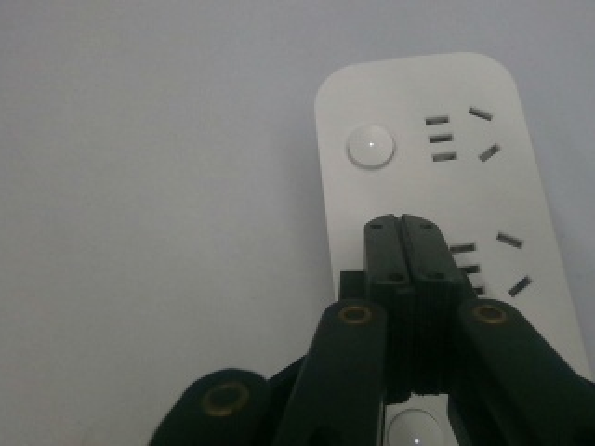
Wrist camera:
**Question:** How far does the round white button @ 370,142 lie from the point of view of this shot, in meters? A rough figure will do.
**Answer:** 0.13

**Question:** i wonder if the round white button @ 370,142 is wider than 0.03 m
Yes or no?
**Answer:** No

